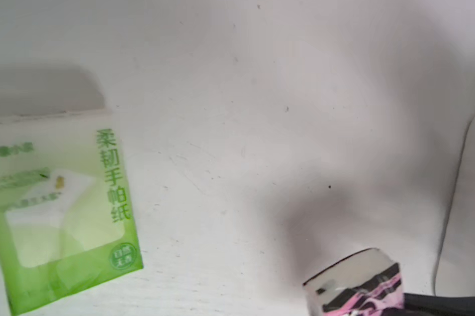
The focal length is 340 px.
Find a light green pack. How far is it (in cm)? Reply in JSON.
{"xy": [45, 164], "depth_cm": 13.5}
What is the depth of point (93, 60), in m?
0.165
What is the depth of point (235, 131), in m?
0.211
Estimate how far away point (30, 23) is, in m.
0.149
